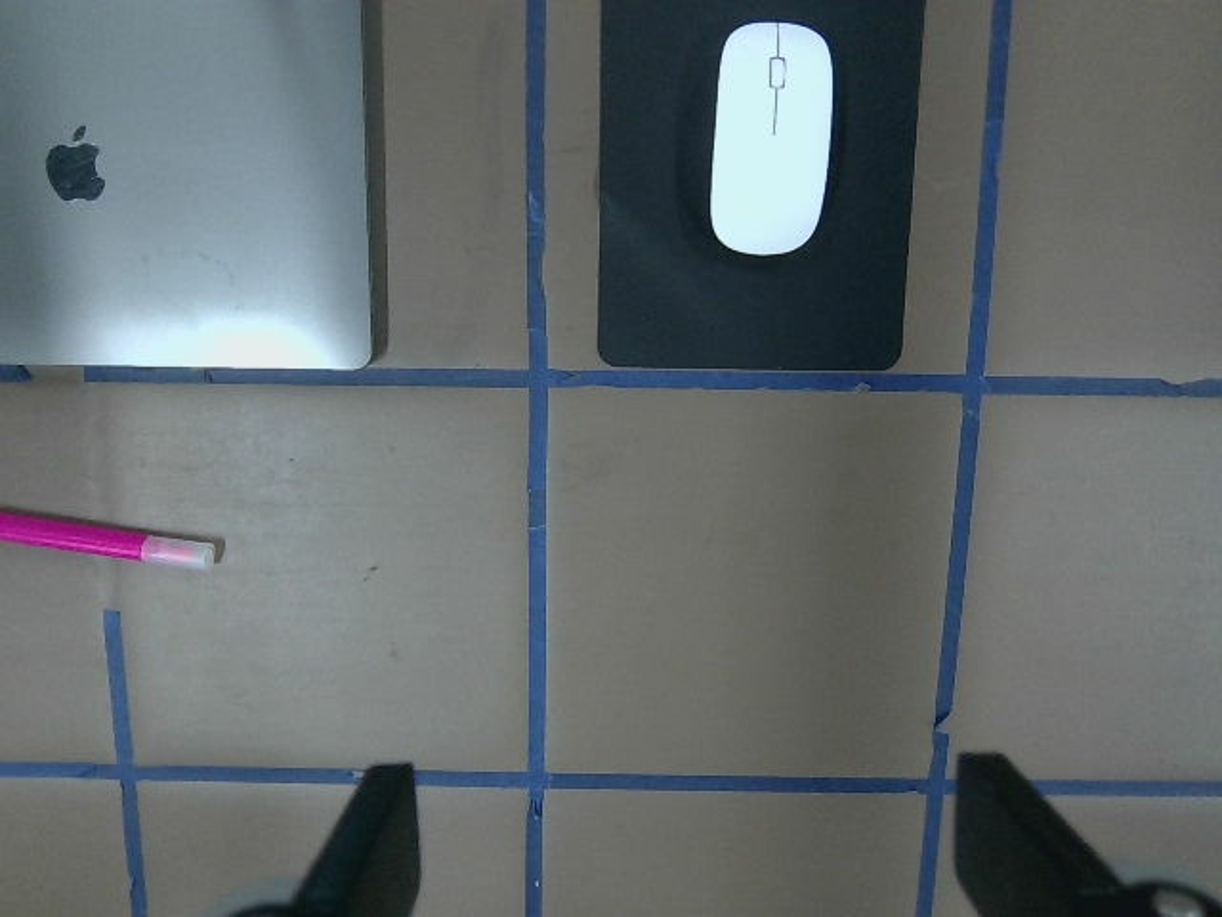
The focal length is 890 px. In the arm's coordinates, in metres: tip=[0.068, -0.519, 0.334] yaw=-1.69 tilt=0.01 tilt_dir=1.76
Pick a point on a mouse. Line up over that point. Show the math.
Mouse: pixel (774, 77)
Going straight down, the gripper lands at: (644, 492)
Error right in the image ≈ 0.068 m
Error up in the image ≈ 0.212 m
Image right, in the arm's axes = (cos(yaw), sin(yaw)) = (cos(-1.69), sin(-1.69)) = (-0.119, -0.993)
Image up, in the arm's axes = (-sin(yaw), cos(yaw)) = (0.993, -0.119)
Move = error right * image right + error up * image up = 0.068 * (-0.119, -0.993) + 0.212 * (0.993, -0.119) = (0.202, -0.093) m
New position = tip + move = (0.068, -0.519) + (0.202, -0.093) = (0.270, -0.612) m
Length of the move = sqrt(0.202^2 + (-0.093)^2) = 0.222 m
Lined up already (within 0.02 m)? 0.222 >= 0.02, so no
